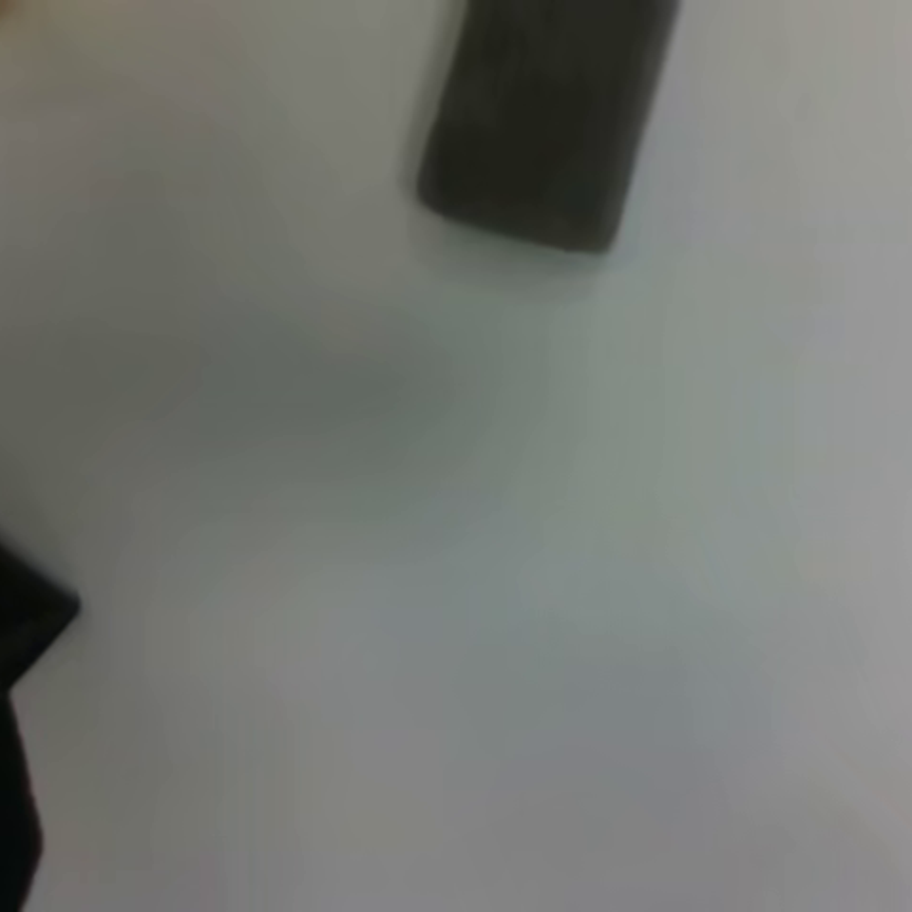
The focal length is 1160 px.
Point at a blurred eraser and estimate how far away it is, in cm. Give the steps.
Position in the image: (548, 114)
Opposite edges: (449, 80), (642, 132)
Size in pixels = √((642 - 449)² + (132 - 80)²) = 200 px
Actual size ≈ 5.3 cm
Depth = focal length · actual size / size in pixels = 1160 · 5.3 / 200 = 30.7 cm
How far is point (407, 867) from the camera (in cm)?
33.9
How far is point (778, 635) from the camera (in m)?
0.327
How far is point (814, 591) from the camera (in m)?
0.325
